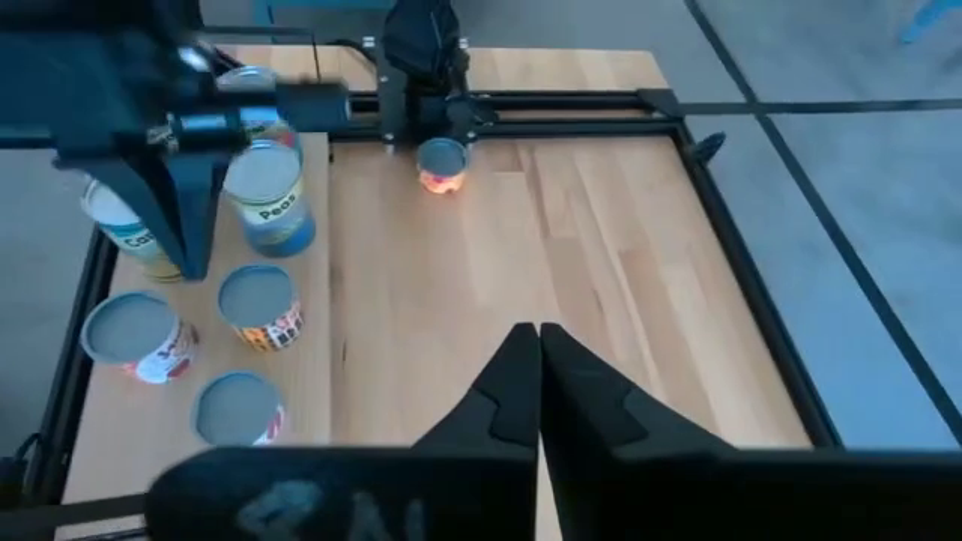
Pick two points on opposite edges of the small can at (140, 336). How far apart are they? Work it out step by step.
Physical size ~ 6.2 cm
Edge pixels: (126, 370), (158, 297)
Apparent size = sqrt((158 - 126)**2 + (370 - 297)**2) = 80 px
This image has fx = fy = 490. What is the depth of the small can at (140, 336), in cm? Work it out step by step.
Depth = focal length * physical size / apparent size = 490 * 6.2 / 80 = 38.0 cm
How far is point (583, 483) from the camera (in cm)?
6.9
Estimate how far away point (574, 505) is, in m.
0.073
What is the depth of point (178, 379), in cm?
42.5
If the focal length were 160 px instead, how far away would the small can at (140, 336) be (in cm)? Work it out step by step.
Depth = focal length * physical size / apparent size = 160 * 6.2 / 80 = 12.4 cm
